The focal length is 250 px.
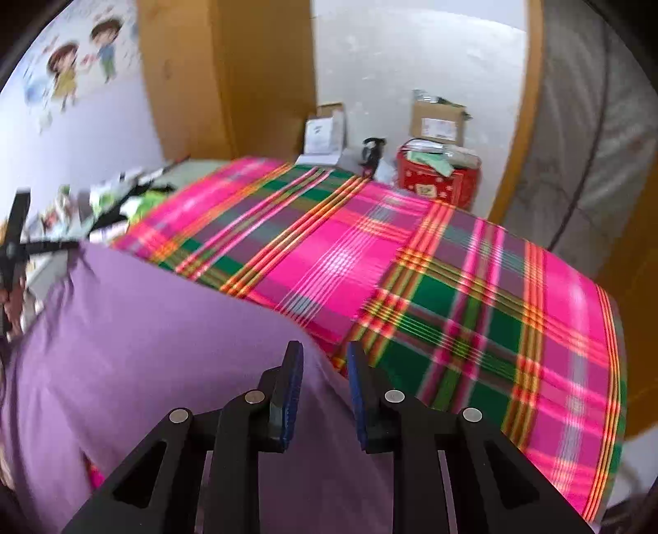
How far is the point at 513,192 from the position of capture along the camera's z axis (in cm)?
82.2

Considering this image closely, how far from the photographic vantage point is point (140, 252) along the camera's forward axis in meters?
0.284

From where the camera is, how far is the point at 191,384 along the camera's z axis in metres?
0.160

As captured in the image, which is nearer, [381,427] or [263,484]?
[381,427]

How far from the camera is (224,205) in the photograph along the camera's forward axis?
342 mm

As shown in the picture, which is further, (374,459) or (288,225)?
(288,225)

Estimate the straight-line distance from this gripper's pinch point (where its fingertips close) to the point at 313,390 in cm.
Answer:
3.4

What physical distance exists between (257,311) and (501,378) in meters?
0.204

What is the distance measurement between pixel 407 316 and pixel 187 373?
183mm

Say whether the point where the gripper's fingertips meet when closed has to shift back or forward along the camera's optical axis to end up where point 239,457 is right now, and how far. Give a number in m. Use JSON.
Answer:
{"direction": "back", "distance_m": 0.079}

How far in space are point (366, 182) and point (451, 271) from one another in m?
0.199

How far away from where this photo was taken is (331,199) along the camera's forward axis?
33.0 cm

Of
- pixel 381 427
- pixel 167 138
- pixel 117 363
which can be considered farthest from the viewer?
pixel 167 138

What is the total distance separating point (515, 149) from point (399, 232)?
90.3cm

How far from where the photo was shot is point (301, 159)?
3.765 ft

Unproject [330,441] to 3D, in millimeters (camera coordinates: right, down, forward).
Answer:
(2, 95, 130)

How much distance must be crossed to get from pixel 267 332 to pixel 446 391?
0.460ft

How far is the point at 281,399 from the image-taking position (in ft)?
0.250

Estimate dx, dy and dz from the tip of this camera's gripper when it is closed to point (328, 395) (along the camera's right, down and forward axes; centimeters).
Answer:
(-0.1, 3.2, 1.3)

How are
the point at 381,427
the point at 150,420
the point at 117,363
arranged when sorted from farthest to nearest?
the point at 117,363, the point at 150,420, the point at 381,427

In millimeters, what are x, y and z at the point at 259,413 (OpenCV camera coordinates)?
(-22, 42, 72)

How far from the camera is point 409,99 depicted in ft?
2.720

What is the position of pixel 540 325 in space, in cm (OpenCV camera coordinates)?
(20.8, 4.2, 18.2)

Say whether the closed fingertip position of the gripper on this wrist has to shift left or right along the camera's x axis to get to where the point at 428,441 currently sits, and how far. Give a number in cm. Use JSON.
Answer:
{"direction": "right", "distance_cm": 2.7}

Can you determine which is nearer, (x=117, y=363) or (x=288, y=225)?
(x=117, y=363)

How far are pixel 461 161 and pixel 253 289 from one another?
31.95 inches

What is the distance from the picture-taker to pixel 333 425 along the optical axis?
134 millimetres
